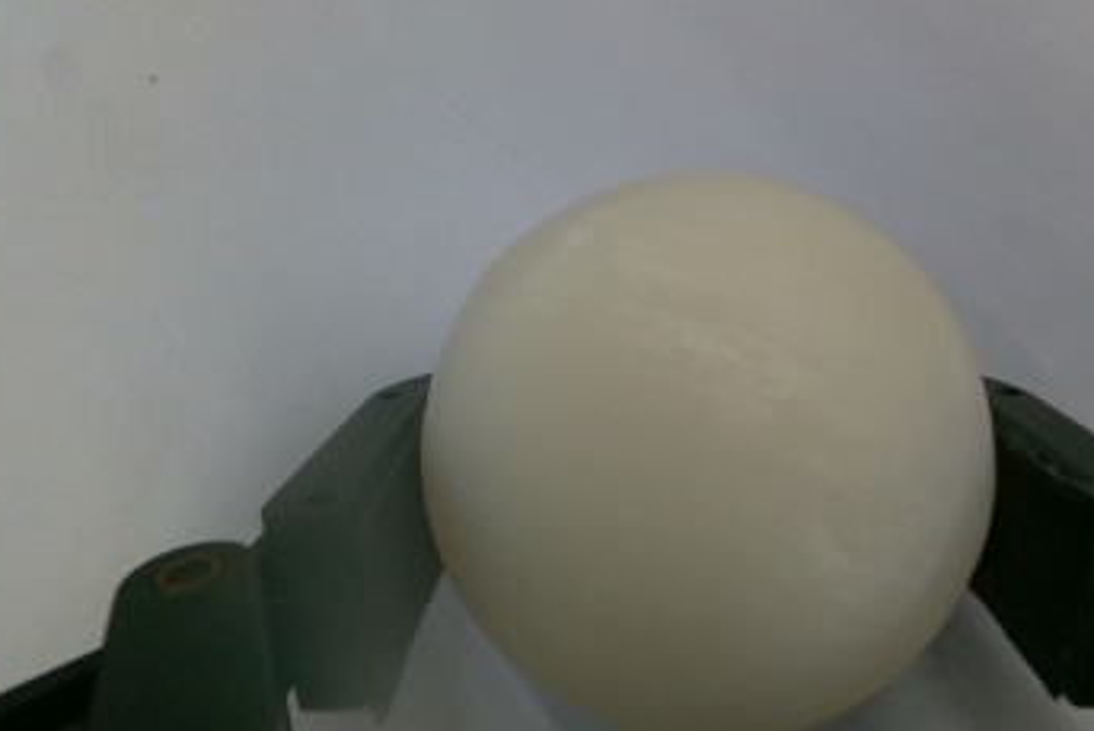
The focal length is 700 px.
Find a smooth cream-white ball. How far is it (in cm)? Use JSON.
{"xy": [709, 461], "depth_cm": 6.6}
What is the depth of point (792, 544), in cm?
6.6
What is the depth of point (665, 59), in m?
0.126
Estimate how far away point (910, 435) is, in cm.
6.9
